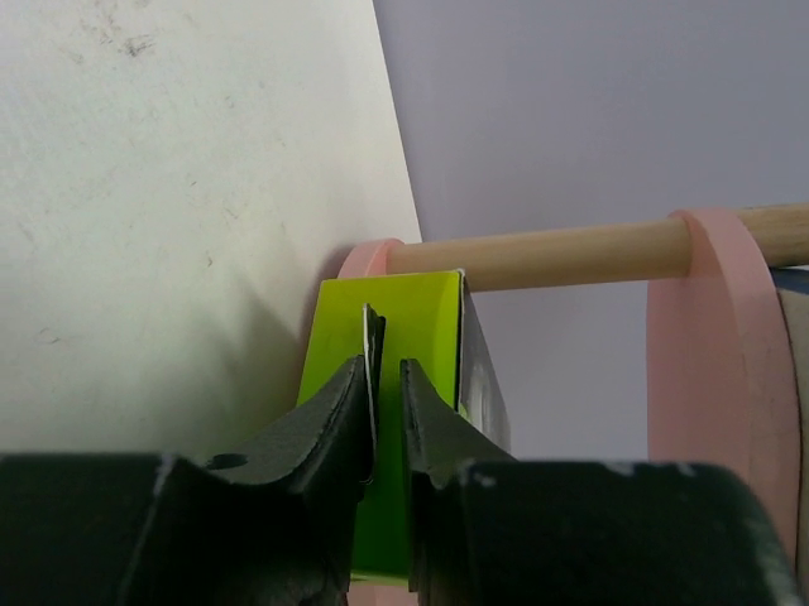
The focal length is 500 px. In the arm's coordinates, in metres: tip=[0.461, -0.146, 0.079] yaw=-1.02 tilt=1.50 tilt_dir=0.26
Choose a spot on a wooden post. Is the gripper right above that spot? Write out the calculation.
Wooden post: pixel (545, 253)
Spot straight below the gripper: (201, 376)
Offset right in the picture ≈ 0.093 m
Offset up in the picture ≈ 0.080 m
Picture right, in the arm's axes = (cos(yaw), sin(yaw)) = (cos(-1.02), sin(-1.02)) = (0.523, -0.852)
Picture up, in the arm's axes = (-sin(yaw), cos(yaw)) = (0.852, 0.523)
Move = offset right × picture right + offset up × picture up = 0.093 × (0.523, -0.852) + 0.080 × (0.852, 0.523) = (0.117, -0.037) m
Target = tip + move = (0.461, -0.146) + (0.117, -0.037) = (0.578, -0.183) m
Distance to move = √(0.117² + (-0.037)²) = 0.123 m
Lined up (within 0.02 m)? 0.123 ≥ 0.02, so no
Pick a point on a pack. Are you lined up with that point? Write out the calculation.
Pack: pixel (411, 347)
Spot straight below the gripper: (201, 376)
Offset right in the picture ≈ 0.019 m
Offset up in the picture ≈ 0.012 m
Picture right, in the arm's axes = (cos(yaw), sin(yaw)) = (cos(-1.02), sin(-1.02)) = (0.523, -0.852)
Picture up, in the arm's axes = (-sin(yaw), cos(yaw)) = (0.852, 0.523)
Move = offset right × picture right + offset up × picture up = 0.019 × (0.523, -0.852) + 0.012 × (0.852, 0.523) = (0.020, -0.010) m
Target = tip + move = (0.461, -0.146) + (0.020, -0.010) = (0.481, -0.156) m
Distance to move = √(0.020² + (-0.010)²) = 0.022 m
Lined up (within 0.02 m)? 0.022 ≥ 0.02, so no
